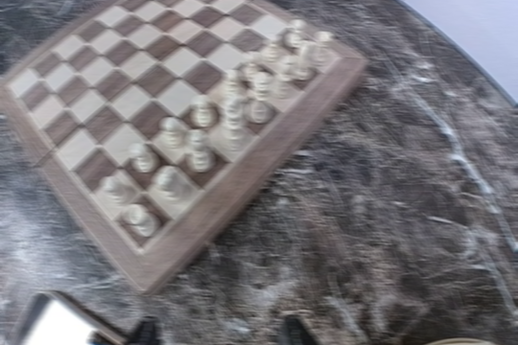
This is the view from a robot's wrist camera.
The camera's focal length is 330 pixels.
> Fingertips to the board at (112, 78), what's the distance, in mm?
257 mm
